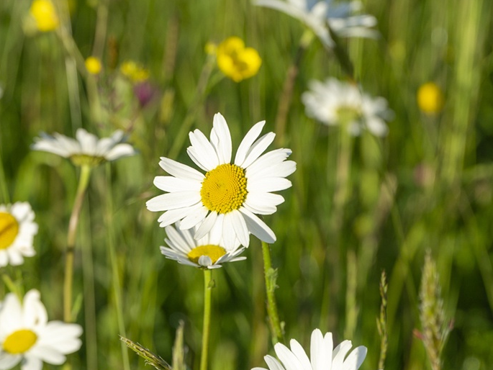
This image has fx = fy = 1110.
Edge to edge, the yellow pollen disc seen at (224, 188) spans 0.016 m.
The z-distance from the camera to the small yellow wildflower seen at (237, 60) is 0.440 m.
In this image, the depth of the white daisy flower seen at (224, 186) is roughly 0.334 m.
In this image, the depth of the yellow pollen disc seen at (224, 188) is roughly 0.334 m.
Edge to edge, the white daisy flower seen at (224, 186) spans 0.046 m.
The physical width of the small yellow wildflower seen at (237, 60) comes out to 0.018 m.
